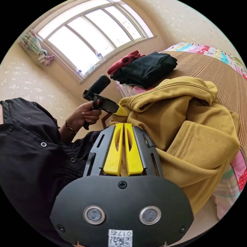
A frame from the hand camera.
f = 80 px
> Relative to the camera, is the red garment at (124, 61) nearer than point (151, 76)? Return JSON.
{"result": false}
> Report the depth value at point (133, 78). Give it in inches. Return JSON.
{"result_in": 16.7}
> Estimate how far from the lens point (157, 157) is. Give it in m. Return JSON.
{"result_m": 0.068}
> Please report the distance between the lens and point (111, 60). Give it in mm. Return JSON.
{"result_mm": 1027}
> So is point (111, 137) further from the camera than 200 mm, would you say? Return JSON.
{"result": false}
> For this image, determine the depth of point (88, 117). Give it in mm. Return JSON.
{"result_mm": 223}
